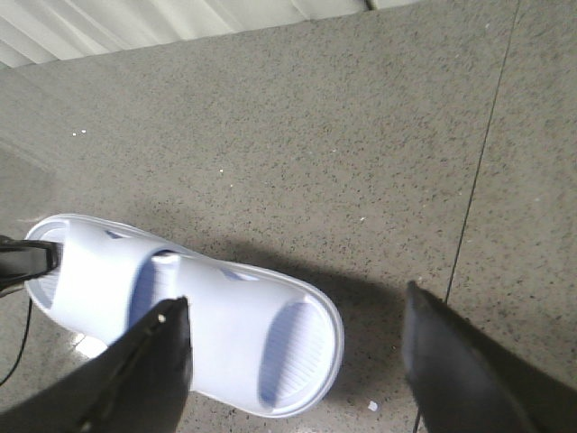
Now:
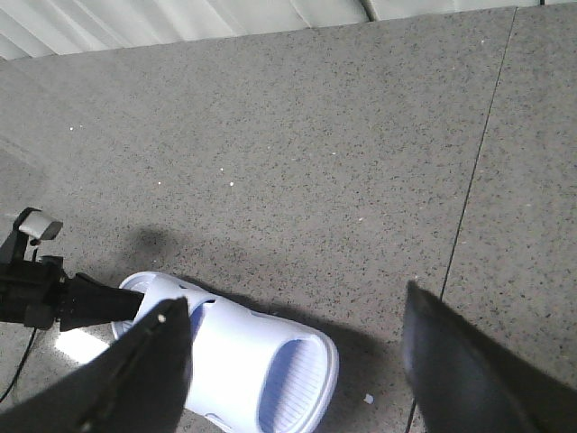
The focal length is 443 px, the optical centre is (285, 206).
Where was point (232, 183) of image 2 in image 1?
[231, 185]
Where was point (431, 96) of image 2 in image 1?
[433, 87]
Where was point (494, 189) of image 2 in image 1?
[500, 184]
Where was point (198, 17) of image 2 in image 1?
[195, 15]
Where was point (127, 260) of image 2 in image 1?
hidden
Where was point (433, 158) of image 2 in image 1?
[436, 152]
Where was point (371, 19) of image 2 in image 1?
[371, 8]
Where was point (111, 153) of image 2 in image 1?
[113, 157]
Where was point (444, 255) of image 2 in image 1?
[449, 255]
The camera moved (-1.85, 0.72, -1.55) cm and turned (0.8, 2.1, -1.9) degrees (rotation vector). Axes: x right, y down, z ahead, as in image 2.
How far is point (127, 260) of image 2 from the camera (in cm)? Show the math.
Match in image 1: hidden, so can't triangulate
Depth ~ 60.8 cm
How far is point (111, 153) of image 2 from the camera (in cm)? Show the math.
Match in image 1: (113, 157)
Lens distortion: small
Corrected for the turn = (113, 157) rotated by (-0.8, -2.1, 1.9) degrees = (96, 157)
Shift in x = 96 - 111 = -15 px
Pixels from centre = 96 - 285 = -189 px
Depth = (focal length * move right - pixels from centre * move ahead) / shift = (443 * (-1.85) - (-189) * (-1.55)) / (-15) = (-819.55 - 292.95) / (-15) = -1112.5 / (-15) = 74.2 cm
